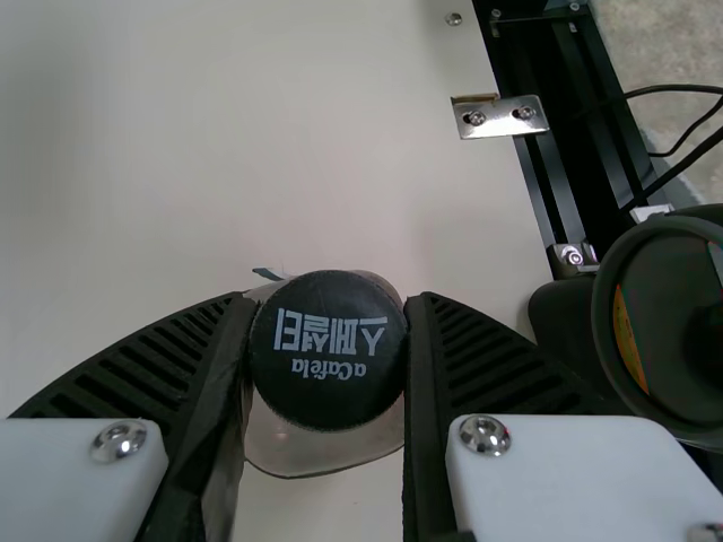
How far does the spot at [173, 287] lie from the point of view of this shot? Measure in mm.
In camera coordinates, the spot at [173, 287] has a depth of 280 mm.
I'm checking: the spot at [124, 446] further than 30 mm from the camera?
yes
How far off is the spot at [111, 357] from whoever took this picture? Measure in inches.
The z-distance from the camera to the spot at [111, 357] is 3.6 in.
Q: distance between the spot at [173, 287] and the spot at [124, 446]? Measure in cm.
The estimated distance from the spot at [124, 446] to the spot at [173, 287] is 23.1 cm.
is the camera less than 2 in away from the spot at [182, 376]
no
